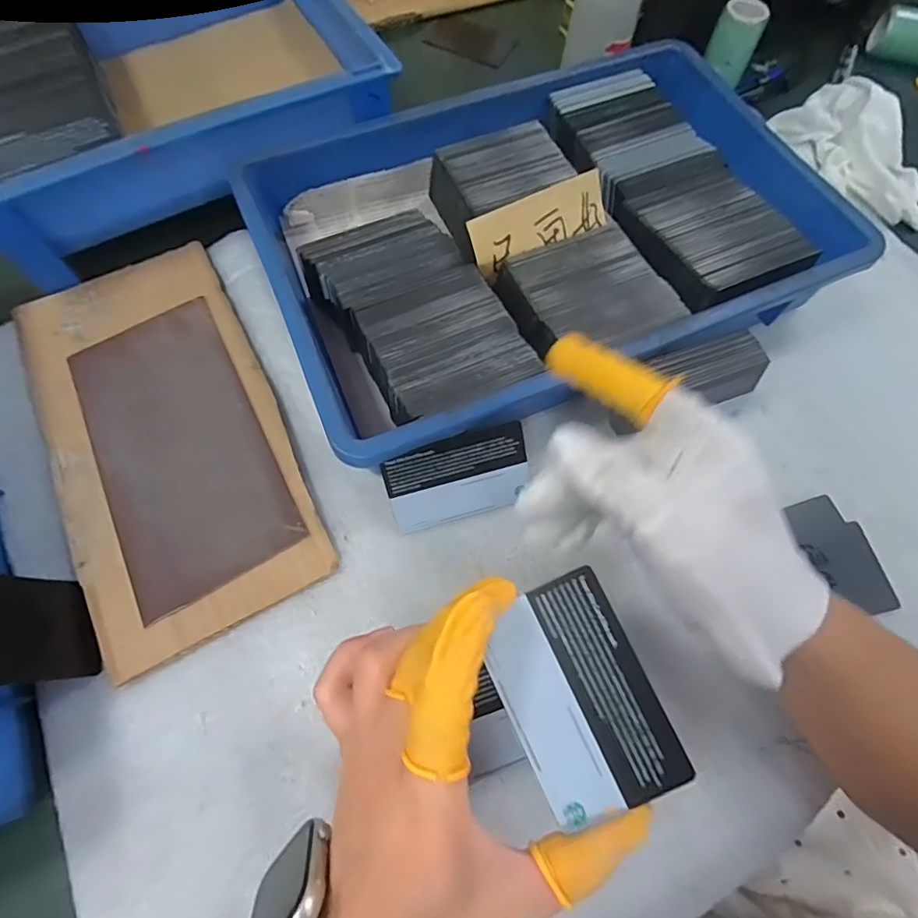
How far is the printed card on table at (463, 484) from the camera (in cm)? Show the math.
Edges: (387, 495), (527, 456)
True size ≈ 8.7 cm
Size in the image = sqrt((527 - 387)^2 + (495 - 456)^2) = 145 px
Focal length ≈ 510 px
Depth = focal length * true size / size in the image = 510 * 8.7 / 145 = 30.6 cm
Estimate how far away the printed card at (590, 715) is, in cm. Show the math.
Edges: (532, 590), (637, 807)
True size ≈ 9.2 cm
Size in the image = sqrt((637 - 532)^2 + (807 - 590)^2) = 241 px
Depth = focal length * true size / size in the image = 510 * 9.2 / 241 = 19.5 cm
